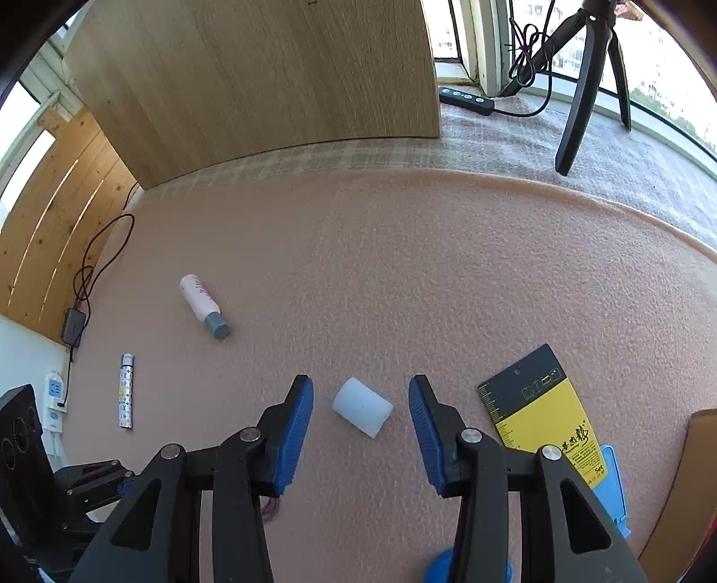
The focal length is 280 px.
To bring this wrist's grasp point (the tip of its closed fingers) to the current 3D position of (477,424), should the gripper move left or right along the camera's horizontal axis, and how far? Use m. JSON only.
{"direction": "right", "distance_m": 0.061}

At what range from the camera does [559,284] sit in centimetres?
13.9

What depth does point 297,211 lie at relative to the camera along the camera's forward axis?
21.8 centimetres

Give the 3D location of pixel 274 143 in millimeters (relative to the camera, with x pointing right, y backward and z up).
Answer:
(-97, -261, 191)

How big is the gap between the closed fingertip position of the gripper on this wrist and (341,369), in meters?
0.034

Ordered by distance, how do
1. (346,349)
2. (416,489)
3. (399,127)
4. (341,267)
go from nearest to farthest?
1. (416,489)
2. (346,349)
3. (341,267)
4. (399,127)

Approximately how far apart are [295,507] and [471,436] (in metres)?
0.128

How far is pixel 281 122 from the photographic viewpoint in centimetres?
23.4

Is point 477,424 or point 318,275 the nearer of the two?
point 477,424

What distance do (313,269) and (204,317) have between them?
0.092 metres

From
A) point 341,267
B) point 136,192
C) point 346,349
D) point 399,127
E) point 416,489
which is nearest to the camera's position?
point 416,489

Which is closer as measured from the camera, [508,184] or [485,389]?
[485,389]

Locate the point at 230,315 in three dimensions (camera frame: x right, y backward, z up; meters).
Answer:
(-0.102, -0.201, -0.003)

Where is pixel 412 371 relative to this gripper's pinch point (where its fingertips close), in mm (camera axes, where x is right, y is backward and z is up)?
(28, -20, 4)

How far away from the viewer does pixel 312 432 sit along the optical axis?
153mm

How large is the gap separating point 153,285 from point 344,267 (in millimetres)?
242

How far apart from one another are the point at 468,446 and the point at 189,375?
214 mm

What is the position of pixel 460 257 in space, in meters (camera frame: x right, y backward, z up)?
(0.063, -0.164, 0.034)

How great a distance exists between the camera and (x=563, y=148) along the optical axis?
0.495 ft

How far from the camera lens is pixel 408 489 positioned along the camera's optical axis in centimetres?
12.7

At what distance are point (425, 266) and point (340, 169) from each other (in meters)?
0.129

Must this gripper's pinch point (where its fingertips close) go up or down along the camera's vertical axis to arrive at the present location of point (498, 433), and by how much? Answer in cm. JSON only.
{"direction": "down", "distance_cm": 2.8}

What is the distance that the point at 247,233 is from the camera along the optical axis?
228 mm

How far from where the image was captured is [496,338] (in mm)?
142

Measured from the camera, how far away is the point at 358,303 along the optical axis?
0.567ft

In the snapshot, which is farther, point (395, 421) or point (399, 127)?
point (399, 127)

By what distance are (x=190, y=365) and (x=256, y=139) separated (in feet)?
0.831
